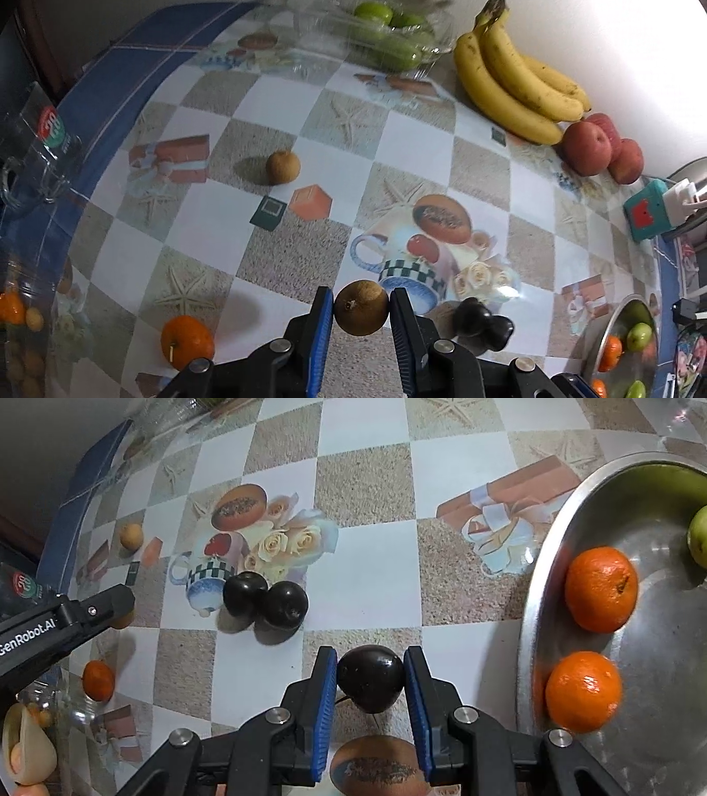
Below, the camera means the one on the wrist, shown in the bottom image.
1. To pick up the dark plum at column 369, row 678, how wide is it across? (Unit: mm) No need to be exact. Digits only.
27
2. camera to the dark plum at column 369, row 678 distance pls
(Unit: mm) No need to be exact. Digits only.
115
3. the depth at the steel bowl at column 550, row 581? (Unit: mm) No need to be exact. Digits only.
120
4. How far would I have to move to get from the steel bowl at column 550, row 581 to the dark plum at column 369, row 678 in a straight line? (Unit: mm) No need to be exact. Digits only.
85
